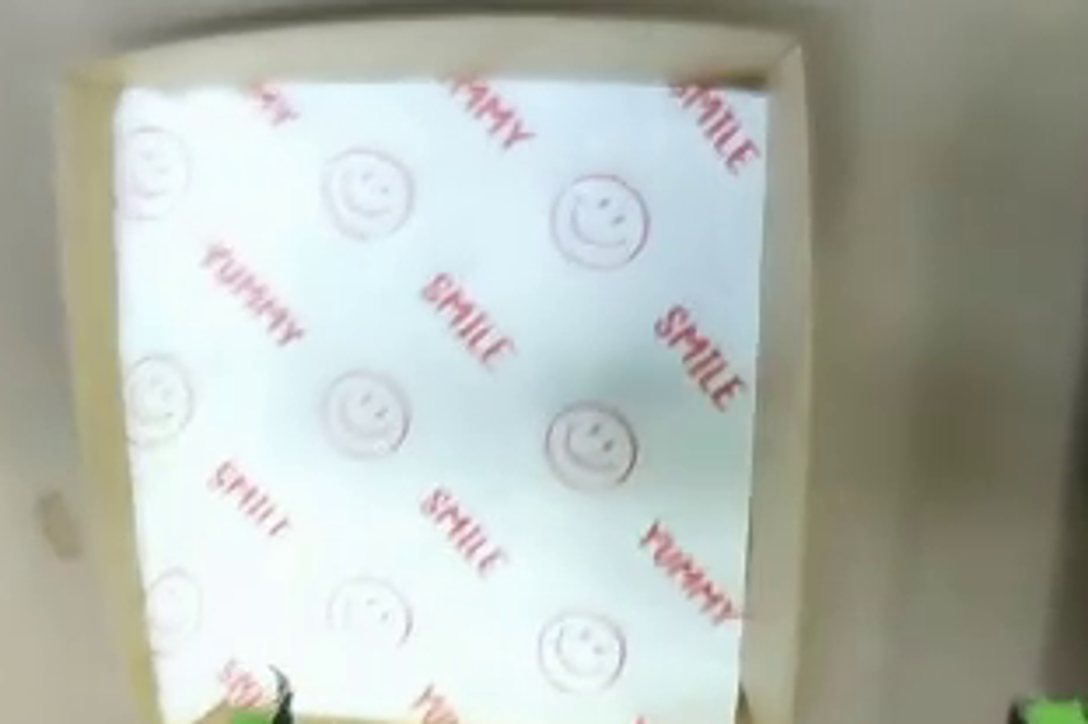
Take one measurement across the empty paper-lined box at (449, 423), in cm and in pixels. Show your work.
Real span ≈ 14.6 cm
Edge pixels: (79, 414), (810, 433)
Apparent span = sqrt((810 - 79)^2 + (433 - 414)^2) = 731 px
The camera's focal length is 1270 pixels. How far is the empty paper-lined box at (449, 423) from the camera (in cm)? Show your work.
Distance = focal length * real span / apparent span = 1270 * 14.6 / 731 = 25.4 cm
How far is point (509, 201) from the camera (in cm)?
23.5
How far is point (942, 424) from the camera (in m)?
0.236
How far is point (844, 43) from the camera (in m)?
0.220
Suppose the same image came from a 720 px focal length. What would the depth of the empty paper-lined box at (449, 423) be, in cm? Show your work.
Distance = focal length * real span / apparent span = 720 * 14.6 / 731 = 14.4 cm
